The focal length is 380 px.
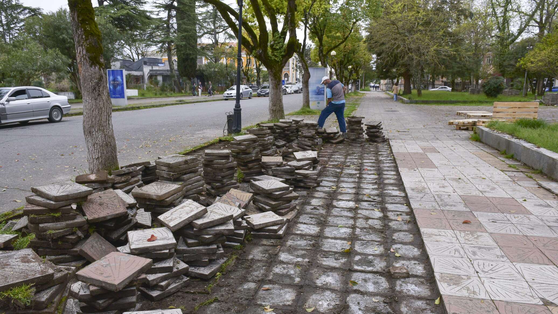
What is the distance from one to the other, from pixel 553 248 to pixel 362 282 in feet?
7.27

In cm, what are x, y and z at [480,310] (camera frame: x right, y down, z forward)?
(158, 120, 296)

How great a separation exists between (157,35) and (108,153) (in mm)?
40496

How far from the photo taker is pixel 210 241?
390cm

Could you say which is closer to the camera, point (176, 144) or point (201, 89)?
point (176, 144)

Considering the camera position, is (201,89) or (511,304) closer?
(511,304)

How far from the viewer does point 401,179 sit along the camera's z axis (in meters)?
7.21

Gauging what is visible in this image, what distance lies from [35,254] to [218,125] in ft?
39.7

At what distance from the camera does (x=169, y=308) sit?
10.3ft

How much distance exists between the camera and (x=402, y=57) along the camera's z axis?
3503cm

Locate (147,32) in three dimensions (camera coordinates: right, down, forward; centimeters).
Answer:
(-1465, -1389, 4228)

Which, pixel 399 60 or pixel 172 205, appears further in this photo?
pixel 399 60

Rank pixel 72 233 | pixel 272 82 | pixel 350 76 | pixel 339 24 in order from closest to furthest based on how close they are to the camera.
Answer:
pixel 72 233, pixel 272 82, pixel 339 24, pixel 350 76

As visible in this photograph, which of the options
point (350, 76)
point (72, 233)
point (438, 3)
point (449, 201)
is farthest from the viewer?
point (350, 76)

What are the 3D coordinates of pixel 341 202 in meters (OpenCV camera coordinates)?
(0.98, 0.72, 5.93)

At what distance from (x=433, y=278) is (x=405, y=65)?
133 ft

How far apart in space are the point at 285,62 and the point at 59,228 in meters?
13.0

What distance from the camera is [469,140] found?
11.7 meters

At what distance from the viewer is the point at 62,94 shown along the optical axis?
29.4 metres

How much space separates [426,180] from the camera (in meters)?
6.92

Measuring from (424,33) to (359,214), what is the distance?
2775 centimetres

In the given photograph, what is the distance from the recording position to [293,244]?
4.45 metres

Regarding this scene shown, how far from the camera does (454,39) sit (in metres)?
36.0
